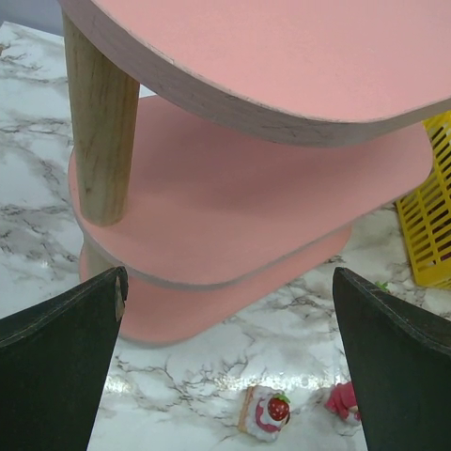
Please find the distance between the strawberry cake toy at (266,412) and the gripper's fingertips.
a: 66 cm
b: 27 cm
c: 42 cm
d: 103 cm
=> b: 27 cm
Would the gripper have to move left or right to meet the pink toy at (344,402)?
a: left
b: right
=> b: right
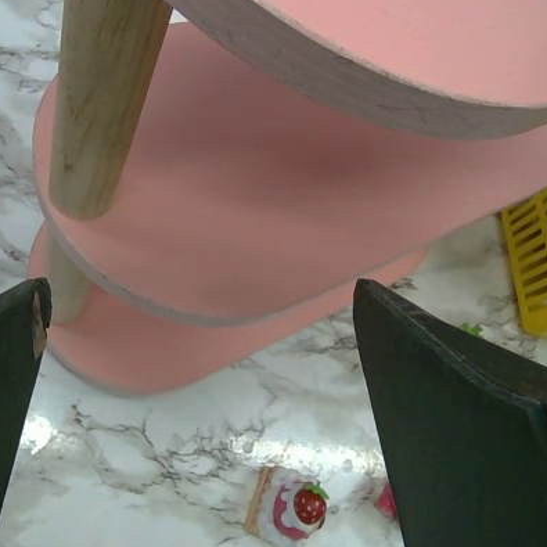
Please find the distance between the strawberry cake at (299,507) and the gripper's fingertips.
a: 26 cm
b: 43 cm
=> a: 26 cm
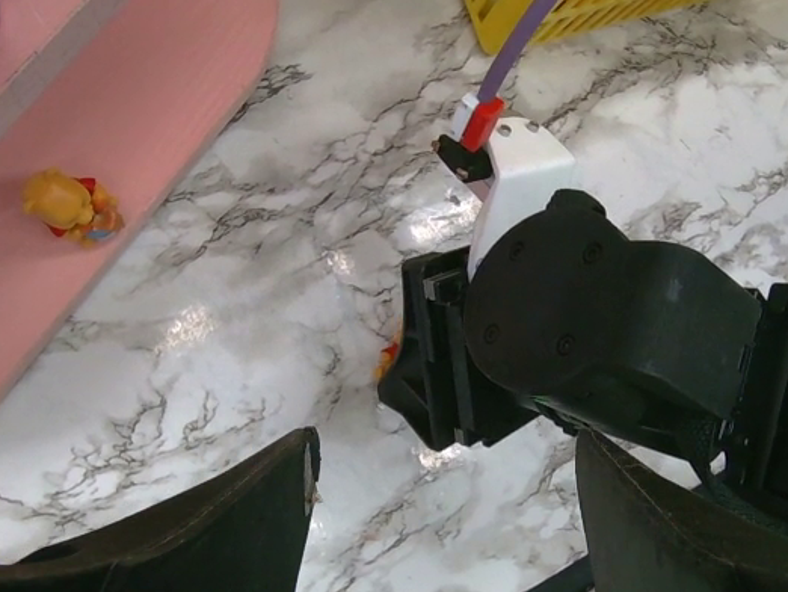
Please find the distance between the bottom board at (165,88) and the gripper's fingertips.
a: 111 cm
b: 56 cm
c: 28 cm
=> c: 28 cm
